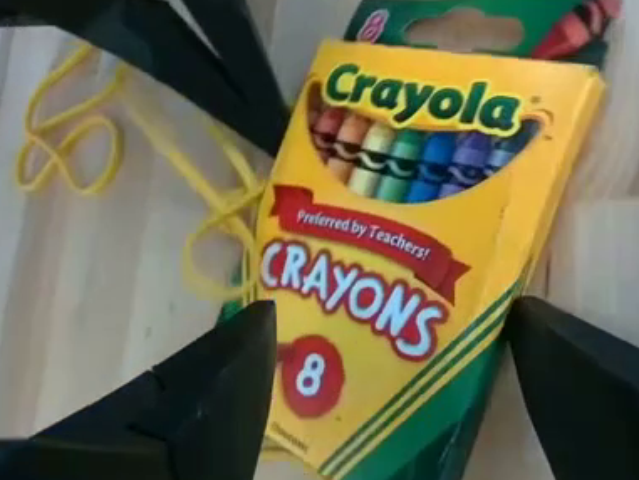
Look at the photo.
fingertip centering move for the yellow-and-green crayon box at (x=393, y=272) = left 0 cm, then up 1 cm
